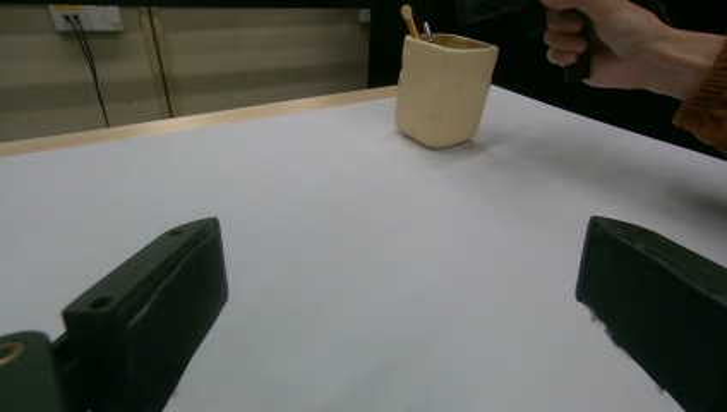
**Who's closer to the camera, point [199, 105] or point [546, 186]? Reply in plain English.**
Point [546, 186] sits closer.

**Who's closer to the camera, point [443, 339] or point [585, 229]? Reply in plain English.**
Point [443, 339] sits closer.

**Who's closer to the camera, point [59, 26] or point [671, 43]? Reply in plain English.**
Point [671, 43] sits closer.

